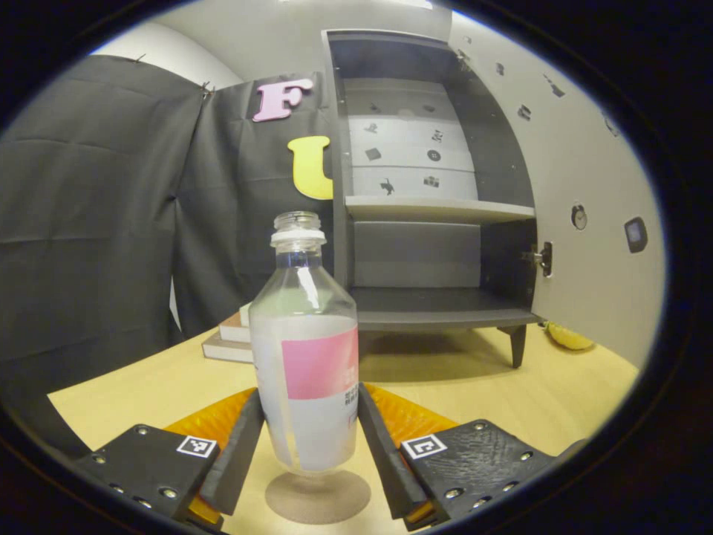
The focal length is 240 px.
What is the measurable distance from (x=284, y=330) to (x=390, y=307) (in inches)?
13.56

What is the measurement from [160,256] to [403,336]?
94.4 centimetres

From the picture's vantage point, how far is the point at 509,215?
14.70 inches

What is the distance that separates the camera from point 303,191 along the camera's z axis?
823mm

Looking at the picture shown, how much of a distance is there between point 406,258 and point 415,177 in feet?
0.878

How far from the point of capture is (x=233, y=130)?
817 mm

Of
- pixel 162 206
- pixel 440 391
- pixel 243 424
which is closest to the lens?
pixel 243 424

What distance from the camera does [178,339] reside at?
0.760 m

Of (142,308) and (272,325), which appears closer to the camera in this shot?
(272,325)

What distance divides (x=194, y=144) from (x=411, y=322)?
1.216m

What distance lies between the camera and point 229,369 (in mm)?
392

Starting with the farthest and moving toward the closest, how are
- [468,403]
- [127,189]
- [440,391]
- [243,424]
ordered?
[127,189] → [440,391] → [468,403] → [243,424]

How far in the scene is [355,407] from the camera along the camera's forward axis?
0.117m

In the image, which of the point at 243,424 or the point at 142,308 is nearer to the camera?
the point at 243,424

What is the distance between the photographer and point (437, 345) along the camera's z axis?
0.538 m

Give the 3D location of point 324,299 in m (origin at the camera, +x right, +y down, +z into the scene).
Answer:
(-0.015, 0.018, 0.113)

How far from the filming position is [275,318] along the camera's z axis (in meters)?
0.103

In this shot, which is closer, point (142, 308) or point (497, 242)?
point (497, 242)

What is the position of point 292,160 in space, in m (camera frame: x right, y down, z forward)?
(-0.234, -0.480, 0.823)

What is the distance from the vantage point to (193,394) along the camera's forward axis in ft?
0.919

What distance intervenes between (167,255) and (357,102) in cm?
99.4

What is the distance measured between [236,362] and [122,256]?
0.645 meters

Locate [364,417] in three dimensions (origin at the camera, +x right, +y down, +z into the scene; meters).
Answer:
(0.009, 0.096, 0.110)
